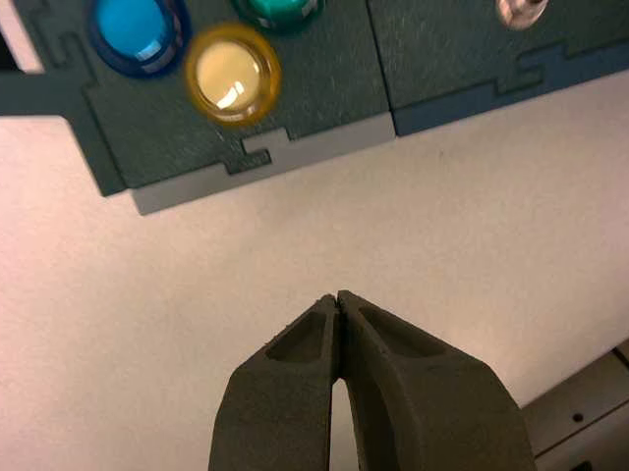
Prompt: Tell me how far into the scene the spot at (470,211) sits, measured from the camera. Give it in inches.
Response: 10.2 in

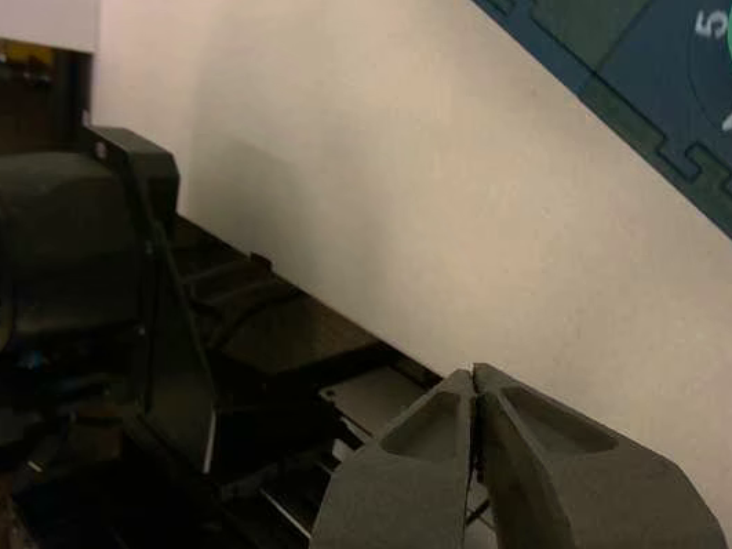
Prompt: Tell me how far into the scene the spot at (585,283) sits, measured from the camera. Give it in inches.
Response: 12.3 in

